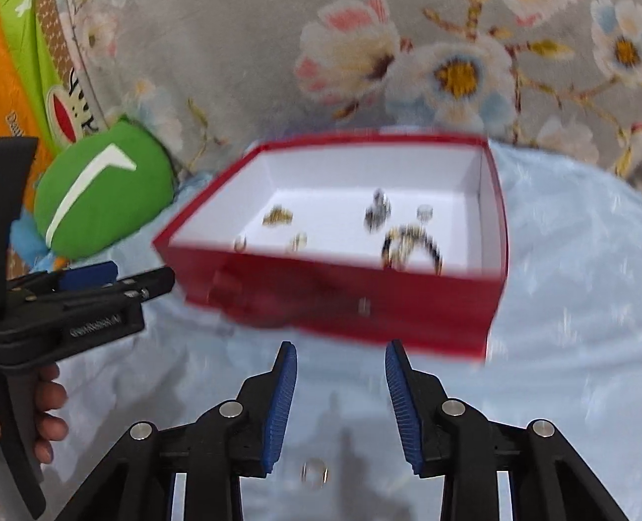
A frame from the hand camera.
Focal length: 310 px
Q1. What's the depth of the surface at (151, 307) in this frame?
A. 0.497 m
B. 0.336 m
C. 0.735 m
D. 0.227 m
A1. B. 0.336 m

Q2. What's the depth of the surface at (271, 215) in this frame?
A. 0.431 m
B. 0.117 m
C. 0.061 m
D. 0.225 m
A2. A. 0.431 m

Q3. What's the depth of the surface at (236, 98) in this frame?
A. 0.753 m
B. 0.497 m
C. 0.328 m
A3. B. 0.497 m

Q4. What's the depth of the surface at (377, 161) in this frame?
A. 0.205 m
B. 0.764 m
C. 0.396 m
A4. C. 0.396 m

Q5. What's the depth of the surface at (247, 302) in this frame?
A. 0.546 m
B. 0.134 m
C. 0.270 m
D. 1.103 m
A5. C. 0.270 m

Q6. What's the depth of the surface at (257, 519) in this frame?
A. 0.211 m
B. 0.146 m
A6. B. 0.146 m

